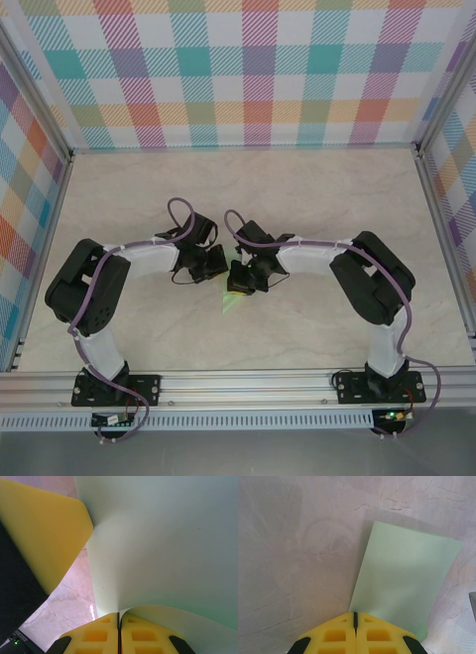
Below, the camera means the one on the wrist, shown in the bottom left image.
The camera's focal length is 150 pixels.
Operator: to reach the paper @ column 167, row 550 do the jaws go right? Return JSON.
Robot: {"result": true}
